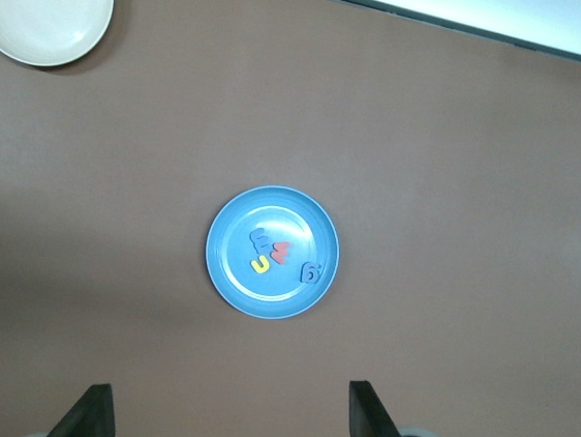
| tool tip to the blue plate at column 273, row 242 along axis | 44.7 centimetres |
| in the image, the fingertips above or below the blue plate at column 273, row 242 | below |
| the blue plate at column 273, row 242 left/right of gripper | right |
